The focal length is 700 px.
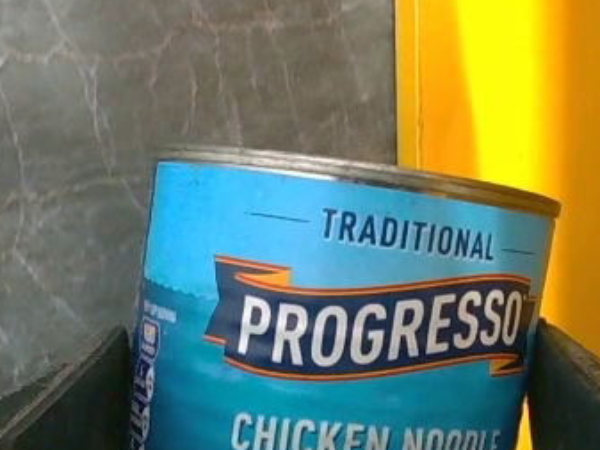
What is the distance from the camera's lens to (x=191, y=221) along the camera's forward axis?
0.105 metres

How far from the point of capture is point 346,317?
3.87 inches

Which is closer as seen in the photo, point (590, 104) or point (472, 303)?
point (472, 303)

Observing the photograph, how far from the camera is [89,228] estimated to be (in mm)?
173

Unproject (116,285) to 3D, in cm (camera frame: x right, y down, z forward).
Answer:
(-4.6, 1.5, 17.6)

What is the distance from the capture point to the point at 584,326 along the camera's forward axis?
0.708 feet

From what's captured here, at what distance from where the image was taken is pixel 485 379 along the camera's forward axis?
10.7 cm

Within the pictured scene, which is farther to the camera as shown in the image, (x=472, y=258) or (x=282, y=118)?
(x=282, y=118)

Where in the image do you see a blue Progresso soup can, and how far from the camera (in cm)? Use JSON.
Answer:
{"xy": [330, 427], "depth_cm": 9.9}

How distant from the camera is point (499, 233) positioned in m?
0.106

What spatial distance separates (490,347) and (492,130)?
10.7 cm

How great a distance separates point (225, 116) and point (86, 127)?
0.034m

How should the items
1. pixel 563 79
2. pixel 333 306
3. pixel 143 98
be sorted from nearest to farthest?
pixel 333 306 < pixel 143 98 < pixel 563 79

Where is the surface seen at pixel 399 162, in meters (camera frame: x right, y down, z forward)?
(0.029, -0.018, 0.199)

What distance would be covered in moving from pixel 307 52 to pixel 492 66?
54 millimetres

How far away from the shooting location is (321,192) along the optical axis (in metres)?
0.098

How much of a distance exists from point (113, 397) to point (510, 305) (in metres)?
0.071

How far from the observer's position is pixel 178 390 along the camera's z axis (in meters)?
0.104
